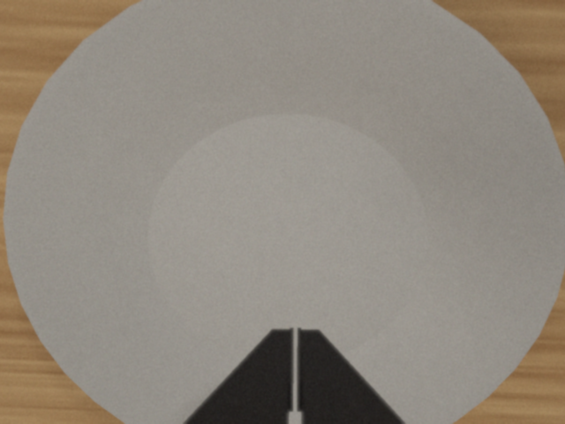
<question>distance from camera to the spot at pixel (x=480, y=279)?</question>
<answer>14.4 cm</answer>
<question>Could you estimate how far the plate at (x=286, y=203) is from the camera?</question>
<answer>14.4 cm</answer>
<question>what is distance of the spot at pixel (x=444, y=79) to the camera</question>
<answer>11.5 cm</answer>
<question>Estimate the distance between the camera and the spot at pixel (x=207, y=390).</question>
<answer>16.7 cm</answer>
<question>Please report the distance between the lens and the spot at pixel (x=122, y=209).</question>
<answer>14.2 cm</answer>
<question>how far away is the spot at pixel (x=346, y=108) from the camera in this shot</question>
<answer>12.9 cm</answer>
